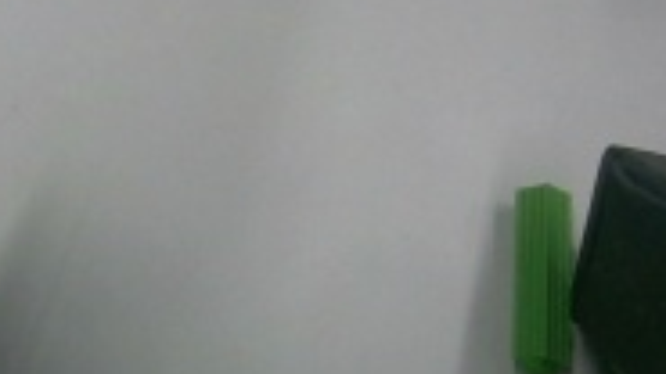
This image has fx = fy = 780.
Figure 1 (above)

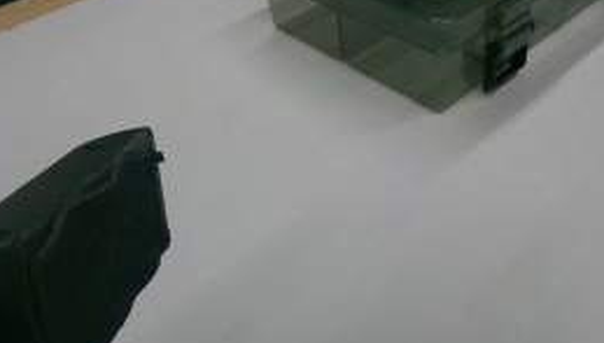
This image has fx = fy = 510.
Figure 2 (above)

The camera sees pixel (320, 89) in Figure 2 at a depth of 24.8 centimetres.
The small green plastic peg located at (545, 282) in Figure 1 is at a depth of 10.8 centimetres.
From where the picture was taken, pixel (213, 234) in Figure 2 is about 19.1 centimetres away.
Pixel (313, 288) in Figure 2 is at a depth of 16.7 centimetres.
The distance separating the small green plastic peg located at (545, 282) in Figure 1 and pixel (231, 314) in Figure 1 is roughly 4.1 centimetres.
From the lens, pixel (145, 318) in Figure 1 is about 10.2 centimetres away.
